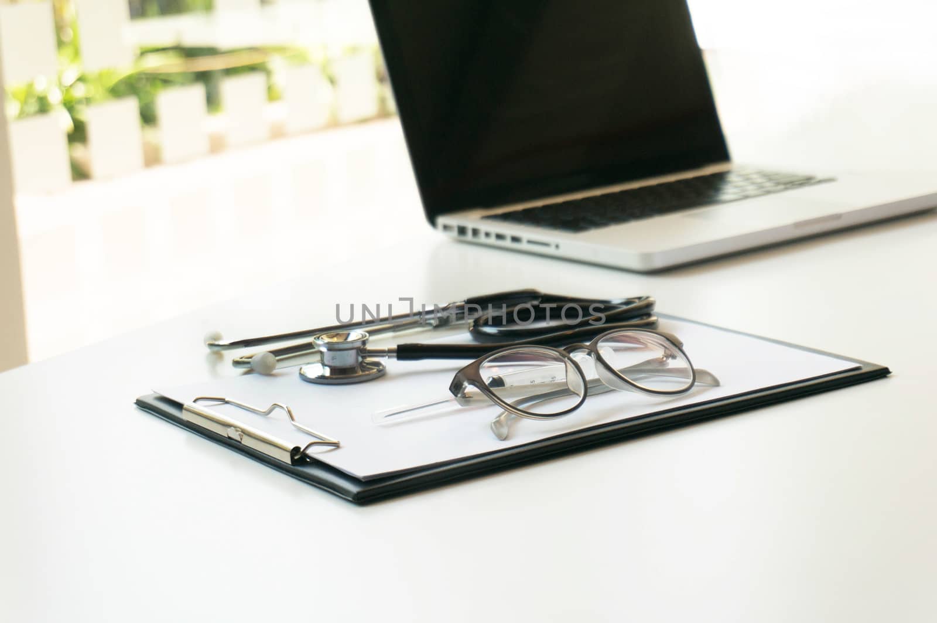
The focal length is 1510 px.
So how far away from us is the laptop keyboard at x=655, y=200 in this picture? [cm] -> 116.3 cm
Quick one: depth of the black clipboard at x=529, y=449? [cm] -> 68.8 cm
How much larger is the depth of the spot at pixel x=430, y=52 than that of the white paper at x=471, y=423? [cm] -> 43.3 cm
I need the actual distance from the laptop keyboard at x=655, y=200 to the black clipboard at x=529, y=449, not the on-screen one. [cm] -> 51.0 cm
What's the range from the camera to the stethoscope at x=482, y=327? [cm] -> 85.6 cm
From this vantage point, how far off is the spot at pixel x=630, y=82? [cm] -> 127.1 cm
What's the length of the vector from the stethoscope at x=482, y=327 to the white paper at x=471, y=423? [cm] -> 14.6 cm
